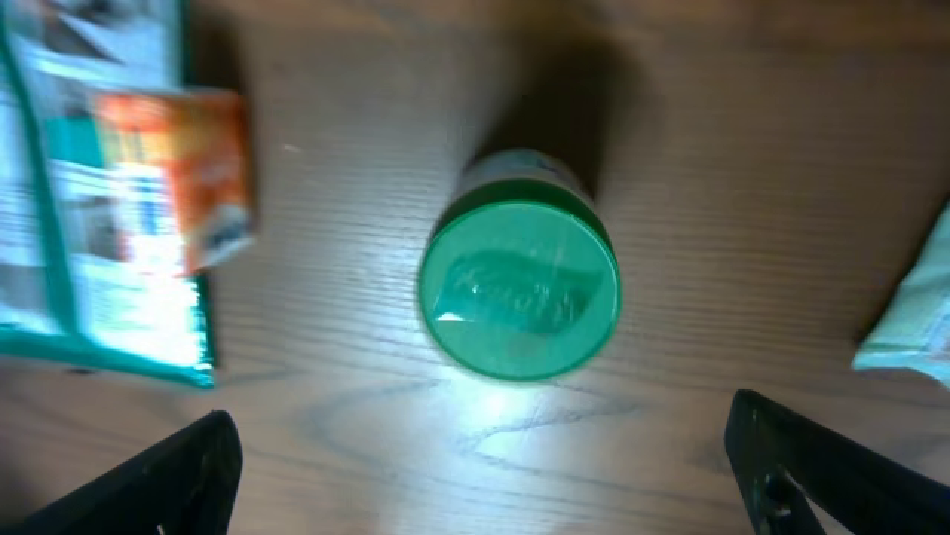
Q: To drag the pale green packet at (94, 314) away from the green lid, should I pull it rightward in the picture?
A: no
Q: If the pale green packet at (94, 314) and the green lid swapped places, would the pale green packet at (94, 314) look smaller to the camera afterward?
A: no
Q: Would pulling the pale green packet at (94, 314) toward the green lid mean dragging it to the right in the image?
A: yes
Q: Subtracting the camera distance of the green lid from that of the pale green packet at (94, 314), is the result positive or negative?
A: positive
